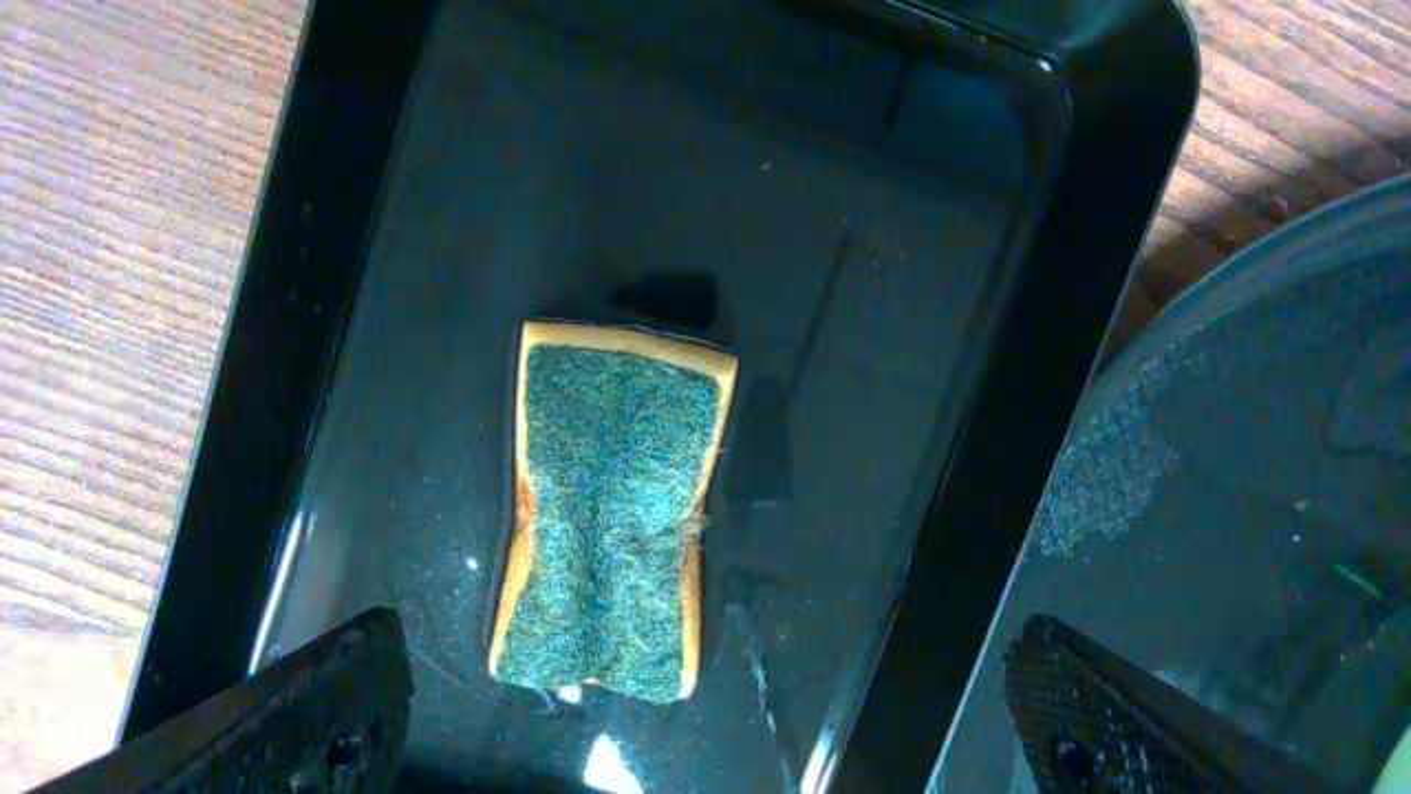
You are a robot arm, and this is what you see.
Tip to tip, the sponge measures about 3.6in.
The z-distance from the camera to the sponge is 6.9in.
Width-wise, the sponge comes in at 1.9in.
